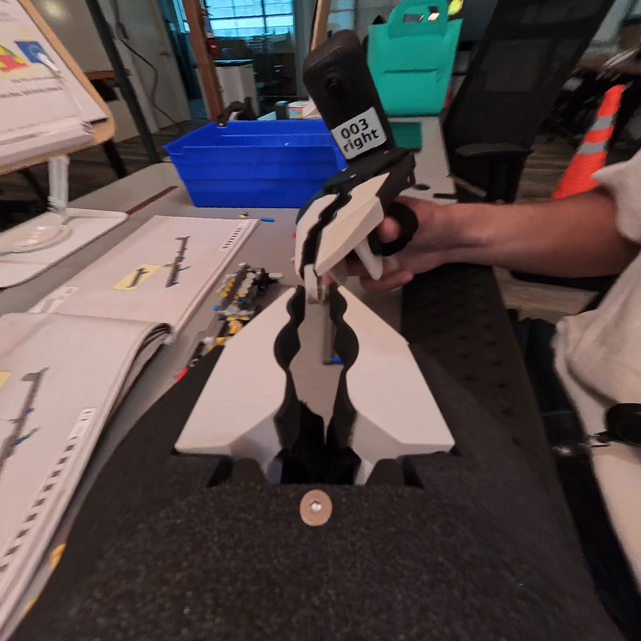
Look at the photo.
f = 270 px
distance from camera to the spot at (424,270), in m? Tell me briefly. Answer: 0.288 meters.
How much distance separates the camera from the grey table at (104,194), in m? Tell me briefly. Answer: 0.579 meters or so.
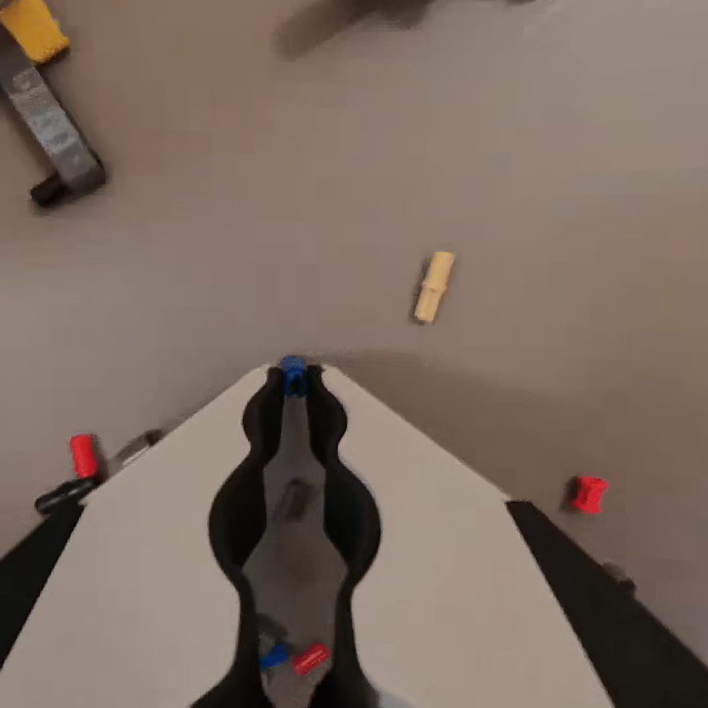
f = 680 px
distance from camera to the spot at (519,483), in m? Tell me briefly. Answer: 0.175 meters.
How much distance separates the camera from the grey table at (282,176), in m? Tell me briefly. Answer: 0.156 meters or so.
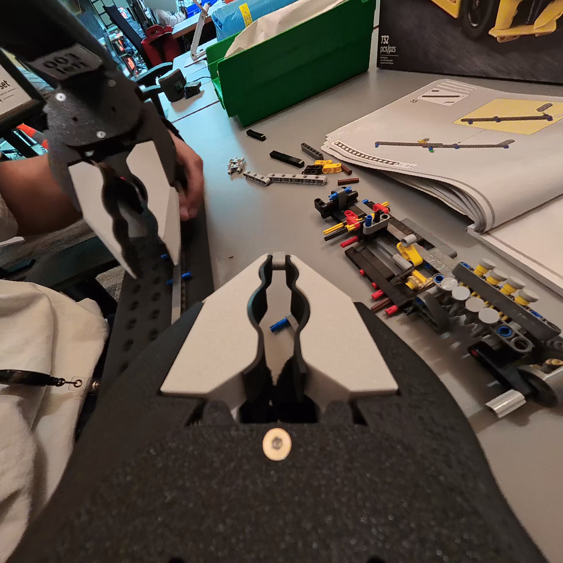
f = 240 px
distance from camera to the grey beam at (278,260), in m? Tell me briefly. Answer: 0.139 meters.
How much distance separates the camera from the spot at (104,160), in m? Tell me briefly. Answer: 0.204 meters or so.
